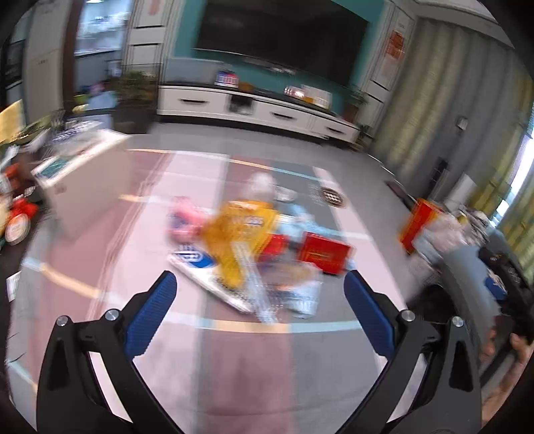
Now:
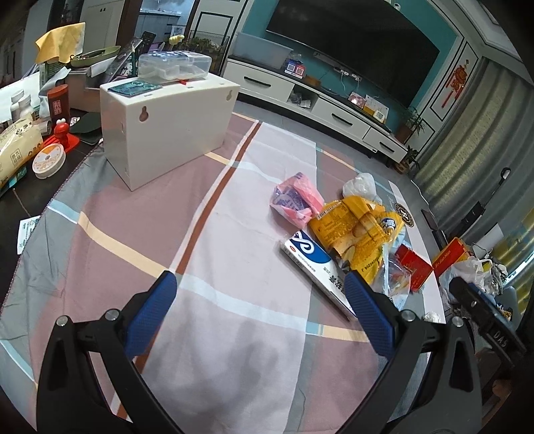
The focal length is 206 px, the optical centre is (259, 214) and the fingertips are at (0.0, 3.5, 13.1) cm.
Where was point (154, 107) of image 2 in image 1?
[68, 181]
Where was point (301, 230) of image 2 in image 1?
[192, 244]
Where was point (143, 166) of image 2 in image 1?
[77, 221]
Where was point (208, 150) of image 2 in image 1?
[119, 194]
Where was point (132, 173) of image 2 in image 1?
[69, 228]
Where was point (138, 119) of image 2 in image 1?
[59, 192]
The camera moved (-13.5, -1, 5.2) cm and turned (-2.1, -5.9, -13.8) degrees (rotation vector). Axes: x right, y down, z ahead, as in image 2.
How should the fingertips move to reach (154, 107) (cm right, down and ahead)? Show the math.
Match in image 1: (68, 181)
Lens distortion: too large to triangulate
Depth by eye ≈ 16.9 cm
Right of the camera ≈ -10.7 cm
Down from the camera ≈ -10.9 cm
From the fingertips = (right, down, depth) - fingertips = (-10.7, -10.9, 16.9) - (0.0, 3.5, 13.1) = (-10.7, -14.4, 3.8) cm
Between the fingers? no
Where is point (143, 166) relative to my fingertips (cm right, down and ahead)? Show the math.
Match in image 1: (77, 221)
Lens distortion: too large to triangulate
Depth by eye ≈ 21.1 cm
Right of the camera ≈ -13.9 cm
Down from the camera ≈ -5.7 cm
From the fingertips = (right, down, depth) - fingertips = (-13.9, -5.7, 21.1) - (0.0, 3.5, 13.1) = (-13.9, -9.2, 8.0) cm
Between the fingers? no
